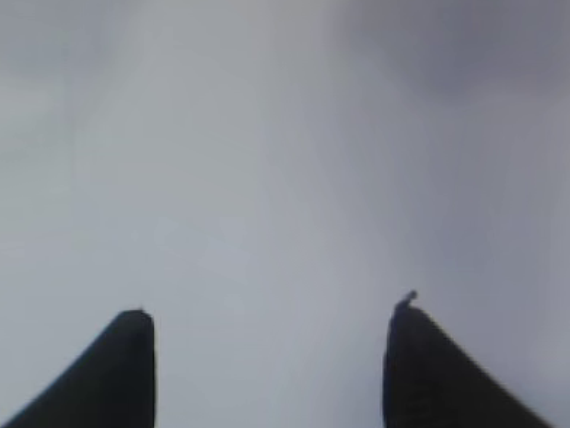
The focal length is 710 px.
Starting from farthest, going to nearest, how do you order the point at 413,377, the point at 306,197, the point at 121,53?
the point at 306,197 > the point at 121,53 > the point at 413,377

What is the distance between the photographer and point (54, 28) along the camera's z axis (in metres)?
0.26

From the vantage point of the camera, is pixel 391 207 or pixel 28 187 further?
pixel 391 207

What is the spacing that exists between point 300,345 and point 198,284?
0.169 ft

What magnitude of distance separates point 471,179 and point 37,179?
0.584 feet

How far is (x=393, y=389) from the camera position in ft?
0.37

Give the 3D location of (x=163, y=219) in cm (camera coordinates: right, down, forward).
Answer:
(-4.9, 0.2, 28.5)

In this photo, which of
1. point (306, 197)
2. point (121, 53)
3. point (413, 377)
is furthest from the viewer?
point (306, 197)

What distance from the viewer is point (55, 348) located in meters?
0.29

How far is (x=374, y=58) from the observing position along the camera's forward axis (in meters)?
0.29

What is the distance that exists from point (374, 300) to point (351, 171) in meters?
0.06

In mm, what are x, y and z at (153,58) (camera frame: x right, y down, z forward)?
(-51, -60, 271)

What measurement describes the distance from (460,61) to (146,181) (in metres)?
0.14

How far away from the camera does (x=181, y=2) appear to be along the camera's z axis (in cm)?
26.9

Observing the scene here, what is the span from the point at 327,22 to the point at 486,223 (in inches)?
4.34

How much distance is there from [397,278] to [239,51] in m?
0.12

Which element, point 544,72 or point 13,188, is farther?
point 544,72

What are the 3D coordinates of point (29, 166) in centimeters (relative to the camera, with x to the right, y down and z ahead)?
(-9.8, -1.8, 27.0)

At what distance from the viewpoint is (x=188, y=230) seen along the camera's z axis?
0.943 feet

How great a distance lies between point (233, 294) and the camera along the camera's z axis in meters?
0.30

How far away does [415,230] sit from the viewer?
0.31 meters

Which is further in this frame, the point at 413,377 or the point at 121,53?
the point at 121,53

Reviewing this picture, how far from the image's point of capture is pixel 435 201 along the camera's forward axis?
0.31 m
